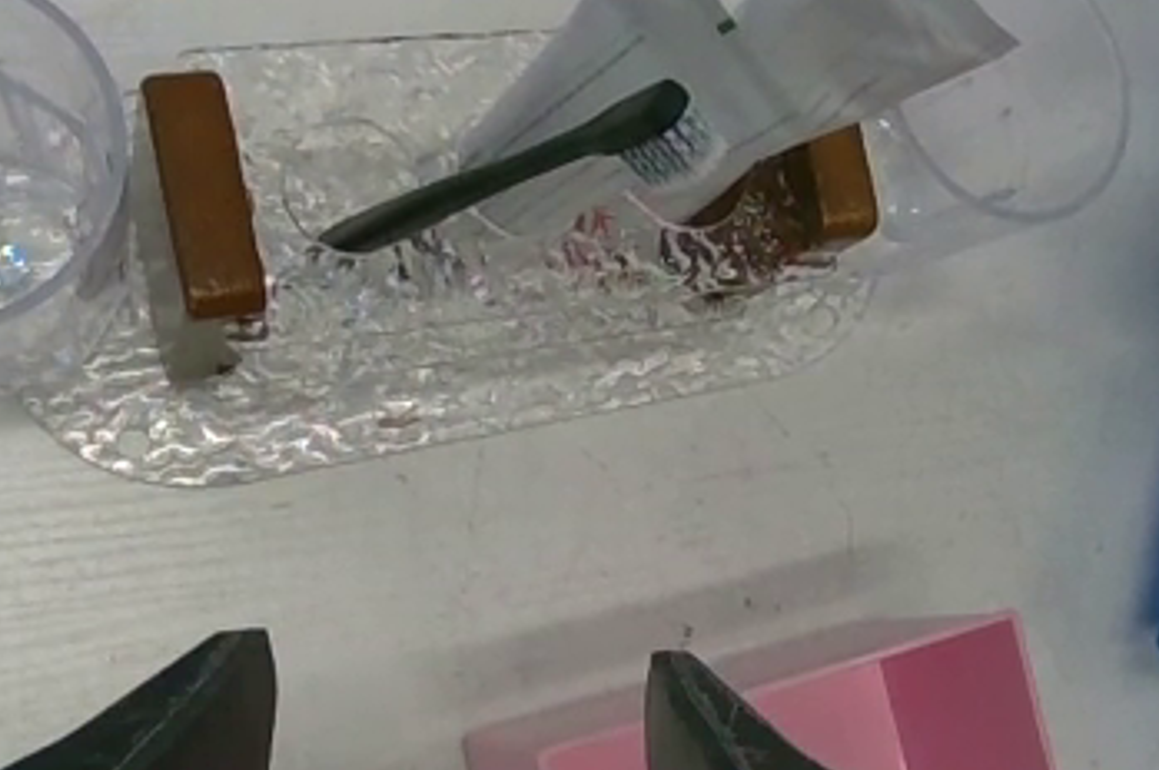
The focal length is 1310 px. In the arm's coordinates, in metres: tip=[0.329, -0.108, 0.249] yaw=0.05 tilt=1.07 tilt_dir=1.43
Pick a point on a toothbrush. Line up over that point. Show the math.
Toothbrush: at (649, 127)
Going straight down, the gripper lands at: (226, 704)
Offset right in the image ≈ 0.045 m
Offset up in the image ≈ 0.093 m
Image right, in the arm's axes = (cos(yaw), sin(yaw)) = (cos(0.05), sin(0.05)) = (0.999, 0.050)
Image up, in the arm's axes = (-sin(yaw), cos(yaw)) = (-0.050, 0.999)
Move = offset right * image right + offset up * image up = 0.045 * (0.999, 0.050) + 0.093 * (-0.050, 0.999) = (0.040, 0.095) m
New position = tip + move = (0.329, -0.108) + (0.040, 0.095) = (0.369, -0.013) m
Length of the move = sqrt(0.040^2 + 0.095^2) = 0.103 m
Lined up before moving (within 0.02 m)? 0.103 >= 0.02, so no
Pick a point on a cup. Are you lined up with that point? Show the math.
Cup: at (1011, 144)
Going straight down, the gripper lands at: (226, 704)
Offset right in the image ≈ 0.225 m
Offset up in the image ≈ 0.174 m
Image right, in the arm's axes = (cos(yaw), sin(yaw)) = (cos(0.05), sin(0.05)) = (0.999, 0.050)
Image up, in the arm's axes = (-sin(yaw), cos(yaw)) = (-0.050, 0.999)
Move = offset right * image right + offset up * image up = 0.225 * (0.999, 0.050) + 0.174 * (-0.050, 0.999) = (0.216, 0.185) m
New position = tip + move = (0.329, -0.108) + (0.216, 0.185) = (0.545, 0.077) m
Length of the move = sqrt(0.216^2 + 0.185^2) = 0.284 m
Lined up (within 0.02 m)? 0.284 >= 0.02, so no
